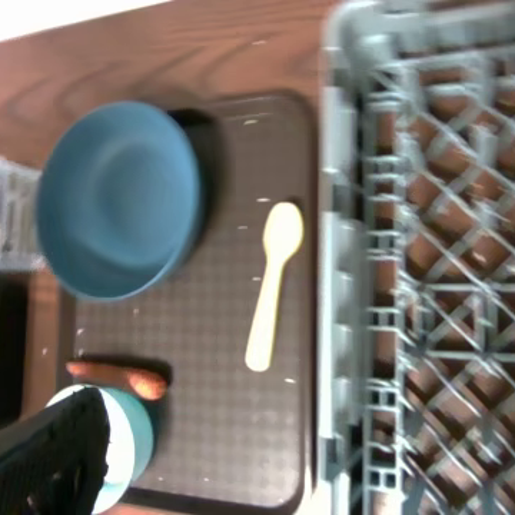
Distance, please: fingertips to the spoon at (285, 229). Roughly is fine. 353 millimetres
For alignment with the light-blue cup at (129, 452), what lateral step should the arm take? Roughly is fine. left by 182 millimetres
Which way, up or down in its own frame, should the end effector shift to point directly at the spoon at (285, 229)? down
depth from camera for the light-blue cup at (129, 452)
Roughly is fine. 429 millimetres
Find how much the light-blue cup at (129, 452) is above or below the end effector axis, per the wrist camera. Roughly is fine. down by 274 millimetres
